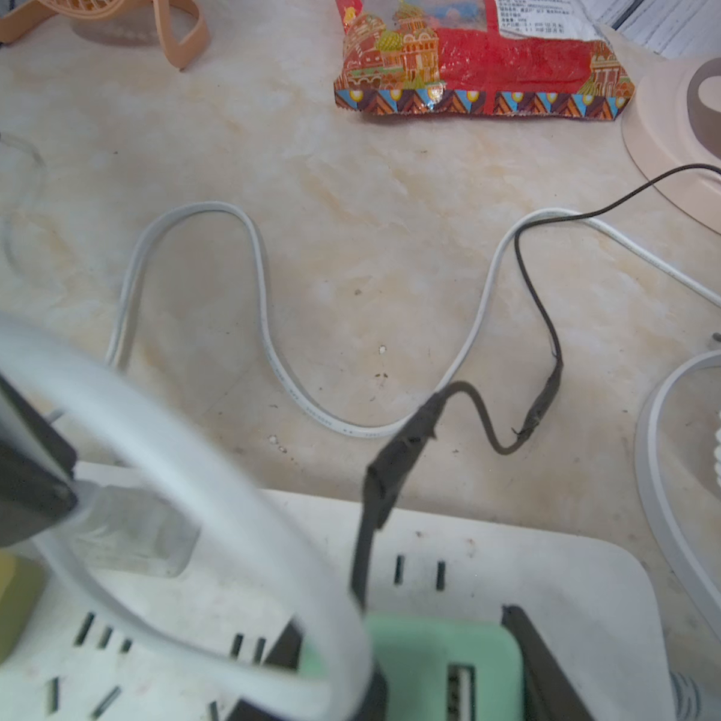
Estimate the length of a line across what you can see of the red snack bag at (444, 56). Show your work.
True size ≈ 18.7 cm
Edges: (344, 54), (617, 60)
Size in pixels = √((617 − 344)² + (60 − 54)²) = 273 px
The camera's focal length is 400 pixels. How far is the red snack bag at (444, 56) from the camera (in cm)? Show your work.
Distance = focal length × true size / size in pixels = 400 × 18.7 / 273 = 27.4 cm
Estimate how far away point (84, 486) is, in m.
0.080
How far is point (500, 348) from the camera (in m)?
0.191
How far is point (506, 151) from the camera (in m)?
0.266
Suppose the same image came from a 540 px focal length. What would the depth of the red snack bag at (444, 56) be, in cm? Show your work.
Distance = focal length × true size / size in pixels = 540 × 18.7 / 273 = 37.0 cm
